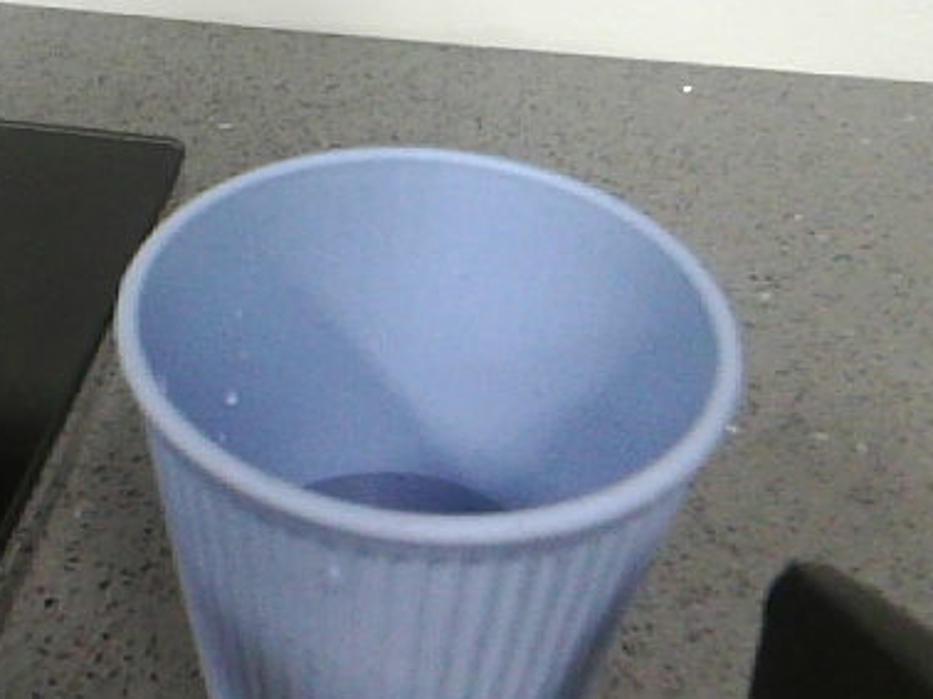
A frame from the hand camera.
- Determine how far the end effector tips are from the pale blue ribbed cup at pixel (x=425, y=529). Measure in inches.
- Approx. 0.9 in.
